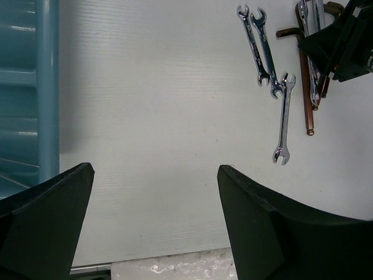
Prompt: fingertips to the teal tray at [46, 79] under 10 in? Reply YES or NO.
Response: YES

